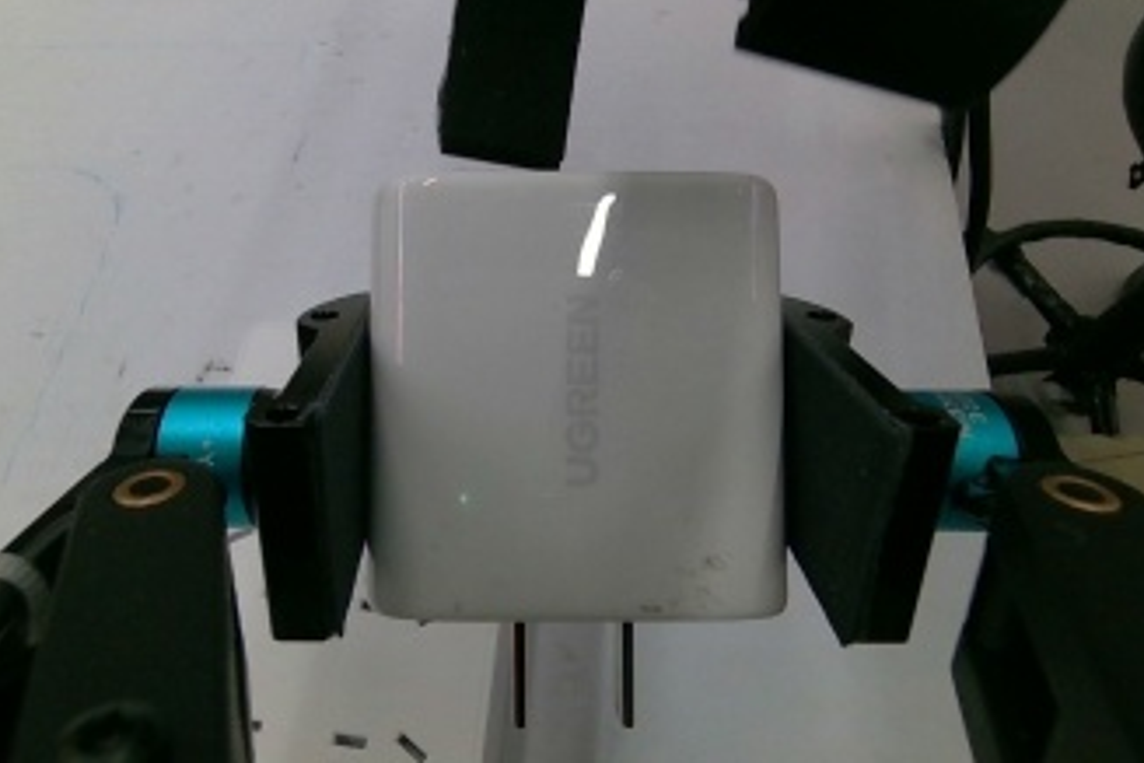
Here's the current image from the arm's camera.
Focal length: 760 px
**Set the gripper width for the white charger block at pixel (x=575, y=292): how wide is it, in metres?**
Maybe 0.041 m.

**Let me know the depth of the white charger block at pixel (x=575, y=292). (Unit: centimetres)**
Approximately 7.7 cm.

